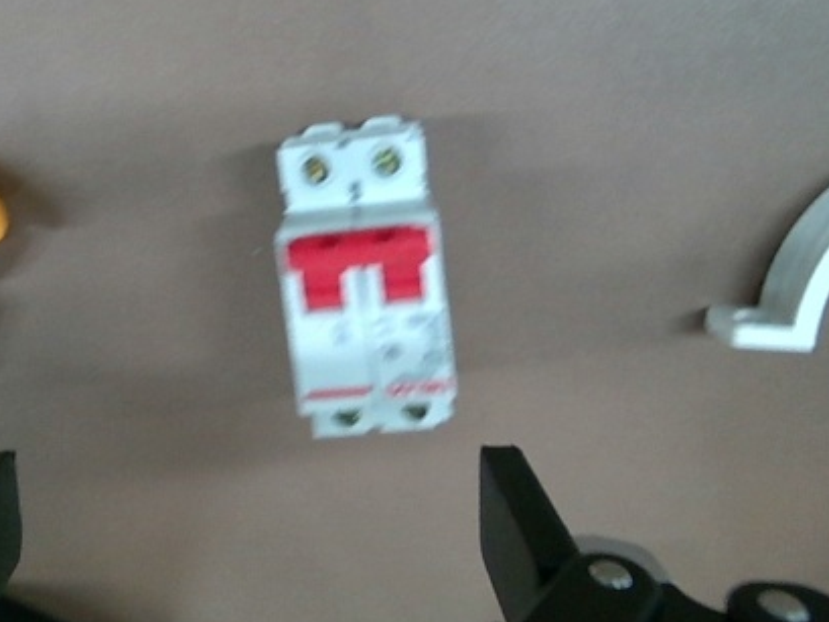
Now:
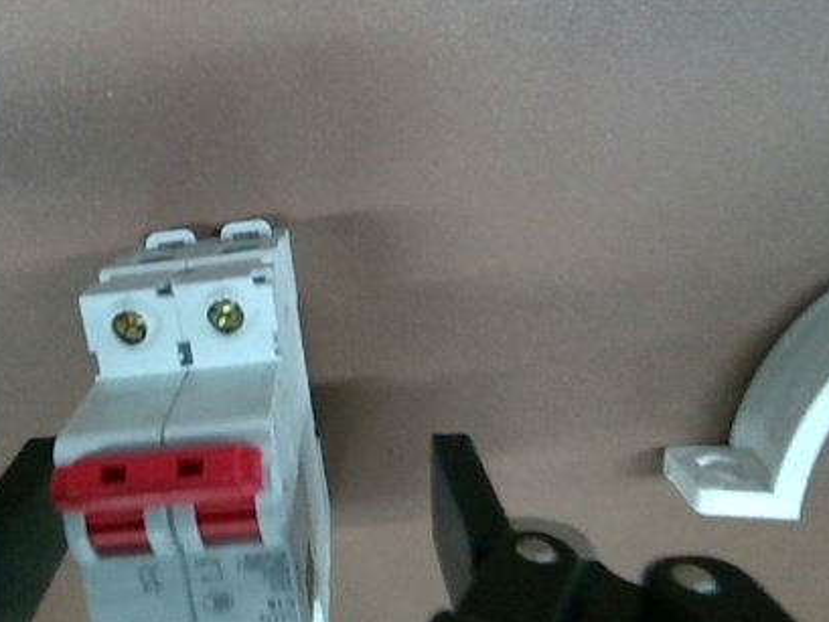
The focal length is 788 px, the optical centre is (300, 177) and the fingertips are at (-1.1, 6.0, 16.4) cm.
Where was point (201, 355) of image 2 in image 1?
[368, 191]
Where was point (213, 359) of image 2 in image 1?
[376, 195]
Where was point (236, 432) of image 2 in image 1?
[411, 220]
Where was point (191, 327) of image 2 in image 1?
[361, 170]
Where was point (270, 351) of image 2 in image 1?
[420, 188]
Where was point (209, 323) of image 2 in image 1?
[374, 167]
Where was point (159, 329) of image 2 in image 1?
[337, 171]
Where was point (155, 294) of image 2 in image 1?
[335, 146]
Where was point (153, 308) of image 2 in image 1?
[333, 156]
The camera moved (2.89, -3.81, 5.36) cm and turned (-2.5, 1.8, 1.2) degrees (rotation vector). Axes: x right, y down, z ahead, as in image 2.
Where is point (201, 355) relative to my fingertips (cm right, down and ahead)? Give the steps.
In image 1: (368, 191)
Lens distortion: small
With the camera's turn undone = (368, 191) rotated by (2.5, -1.8, -1.2) degrees = (343, 155)
Disparity in y = 155 - 355 = -200 px
Pixels from centre = 155 - 177 = -22 px
Depth = (focal length * move down - pixels from centre * move ahead) / disparity = (788 * (-3.81) - (-22) * 5.36) / (-200) = (-3002.28 - (-117.92)) / (-200) = -2884.36 / (-200) = 14.4 cm
Right of the camera = (x - centre x) * depth / focal length = (201 - 300) * 14.4 / 788 = -1.8 cm
Down from the camera = (y - centre y) * depth / focal length = (355 - 177) * 14.4 / 788 = 3.3 cm
Offset = (right, down, depth) - fingertips = (-1.8, 3.3, 14.4) - (-1.1, 6.0, 16.4) = (-0.7, -2.7, -2.0) cm
Between the fingers? no
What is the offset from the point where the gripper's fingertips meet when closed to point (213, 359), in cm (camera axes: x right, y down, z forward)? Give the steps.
In image 1: (376, 195)
Lens distortion: small
With the camera's turn undone = (376, 195) rotated by (2.5, -1.8, -1.2) degrees = (351, 159)
Disparity in y = 159 - 359 = -200 px
Pixels from centre = 159 - 177 = -18 px
Depth = (focal length * move down - pixels from centre * move ahead) / disparity = (788 * (-3.81) - (-18) * 5.36) / (-200) = (-3002.28 - (-96.48)) / (-200) = -2905.8 / (-200) = 14.5 cm
Right of the camera = (x - centre x) * depth / focal length = (213 - 300) * 14.5 / 788 = -1.6 cm
Down from the camera = (y - centre y) * depth / focal length = (359 - 177) * 14.5 / 788 = 3.3 cm
Offset = (right, down, depth) - fingertips = (-1.6, 3.3, 14.5) - (-1.1, 6.0, 16.4) = (-0.5, -2.7, -1.9) cm
Between the fingers? no
